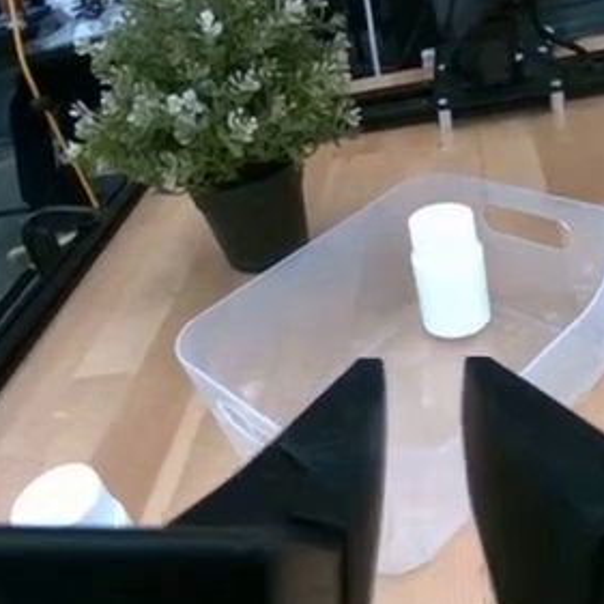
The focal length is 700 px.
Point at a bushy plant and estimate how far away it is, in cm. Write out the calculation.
Pixel: (220, 59)
Endpoints: (93, 72), (349, 72)
Size in the image = 349 - 93 = 256 px
True size ≈ 16.3 cm
Depth = focal length × true size / size in the image = 700 × 16.3 / 256 = 44.6 cm
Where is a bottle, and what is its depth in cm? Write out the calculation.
Pixel: (450, 254)
Endpoints: (439, 204), (461, 337)
Size in the image = √((461 - 439)² + (337 - 204)²) = 135 px
True size ≈ 7.8 cm
Depth = focal length × true size / size in the image = 700 × 7.8 / 135 = 40.4 cm
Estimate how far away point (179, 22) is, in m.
0.406
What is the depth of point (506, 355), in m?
0.386
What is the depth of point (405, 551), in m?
0.294
